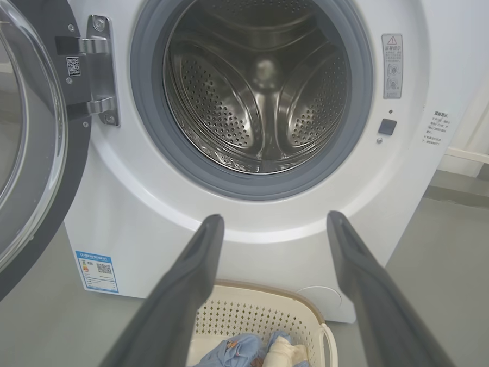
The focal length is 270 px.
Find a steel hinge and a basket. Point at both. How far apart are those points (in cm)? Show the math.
Steel hinge: pixel (93, 47), depth: about 29.8 cm
Basket: pixel (245, 309), depth: about 50.8 cm
Offset in the image plane: about 42.9 cm
Depth offset = 50.8 - 29.8 = 21.0 cm
Straight-line distance = sqrt(offset in the image plane^2 + depth offset^2) = sqrt(42.9^2 + 21.0^2) = 47.8 cm
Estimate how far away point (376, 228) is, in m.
0.45
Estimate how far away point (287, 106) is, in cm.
68.6
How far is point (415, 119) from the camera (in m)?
0.37
